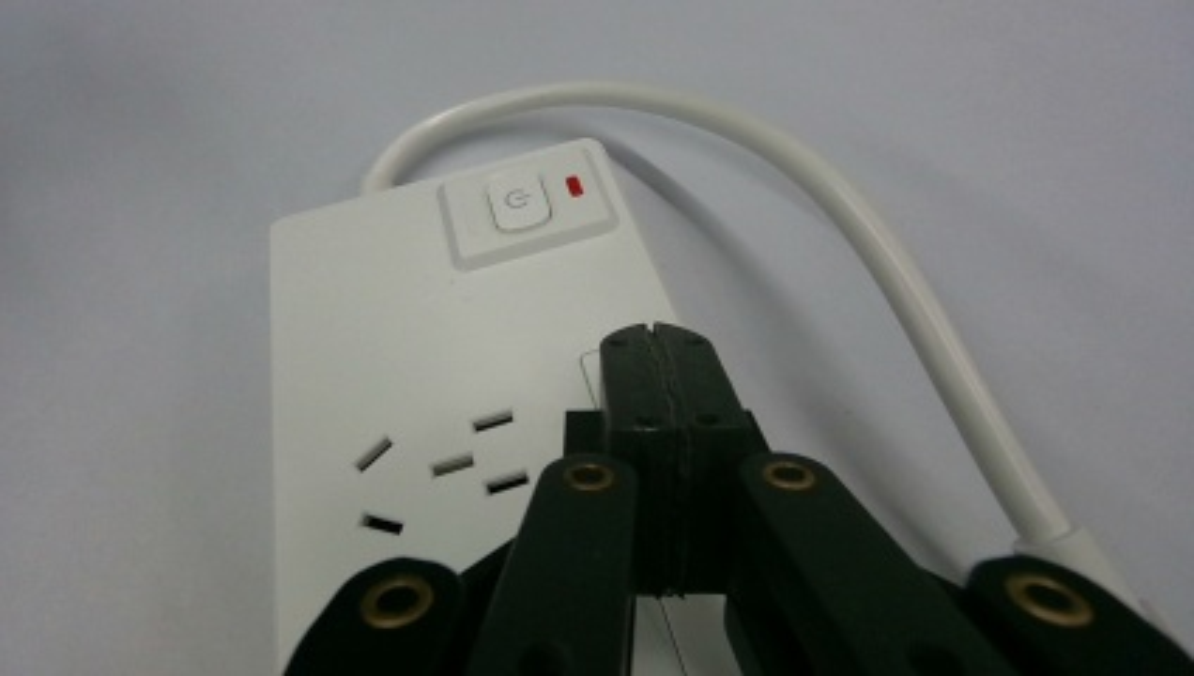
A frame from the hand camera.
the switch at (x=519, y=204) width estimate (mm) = 13
